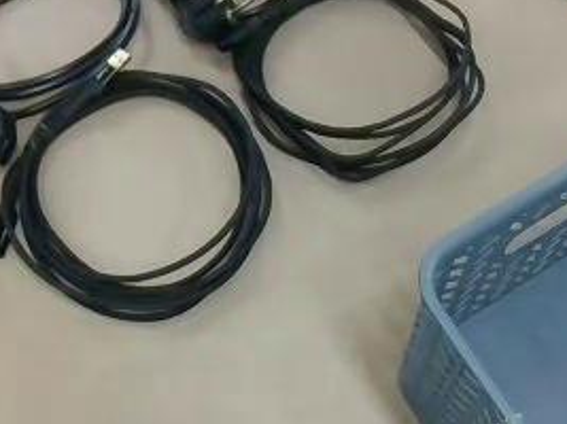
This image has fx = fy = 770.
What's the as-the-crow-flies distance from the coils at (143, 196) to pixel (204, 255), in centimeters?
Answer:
5.7 cm
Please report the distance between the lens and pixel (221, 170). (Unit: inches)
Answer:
19.1 in
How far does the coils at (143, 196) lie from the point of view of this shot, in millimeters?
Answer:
474 mm
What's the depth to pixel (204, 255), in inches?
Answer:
18.0 in
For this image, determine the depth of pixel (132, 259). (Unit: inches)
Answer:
17.8 in
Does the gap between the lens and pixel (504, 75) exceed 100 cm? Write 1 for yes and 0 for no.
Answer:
0
